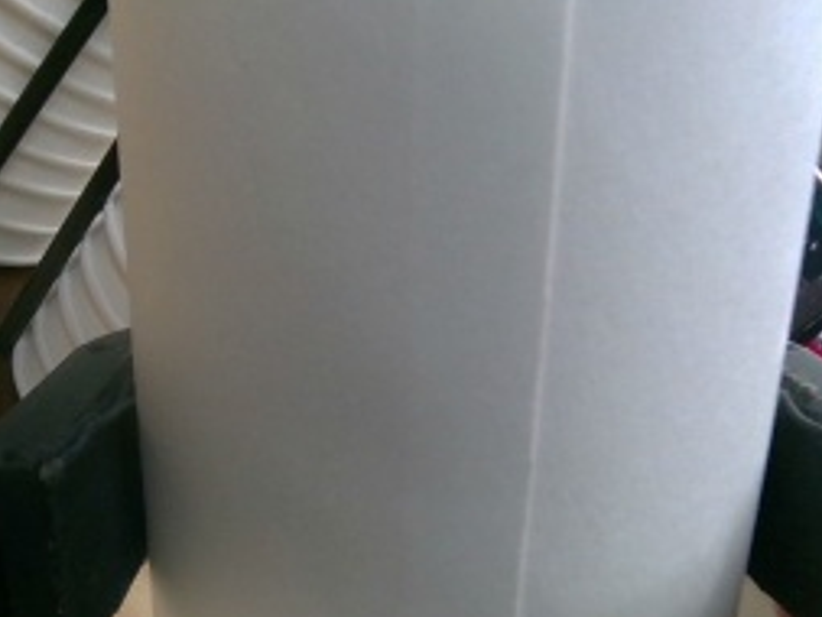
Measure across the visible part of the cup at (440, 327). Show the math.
Real size ≈ 6.1 cm
Opposite edges: (134, 327), (787, 327)
Size in the image = 787 - 134 = 653 px
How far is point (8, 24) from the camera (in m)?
0.191
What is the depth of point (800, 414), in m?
0.073
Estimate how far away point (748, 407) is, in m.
0.063
